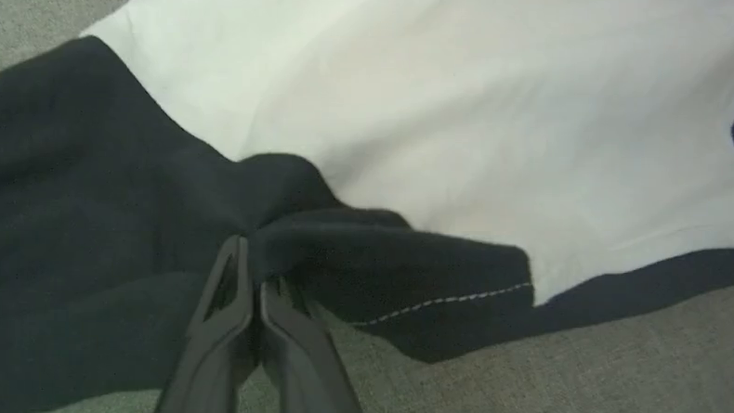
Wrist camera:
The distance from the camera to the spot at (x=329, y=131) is 0.141 m.
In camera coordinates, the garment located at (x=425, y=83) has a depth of 0.156 m.
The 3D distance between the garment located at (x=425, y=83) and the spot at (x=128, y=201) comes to 0.102 m.
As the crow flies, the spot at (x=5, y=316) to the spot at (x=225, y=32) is 0.112 m.
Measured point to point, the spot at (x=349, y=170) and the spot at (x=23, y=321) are 0.101 m apart.
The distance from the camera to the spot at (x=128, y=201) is 0.130 m.
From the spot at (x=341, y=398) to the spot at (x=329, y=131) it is 0.092 m.
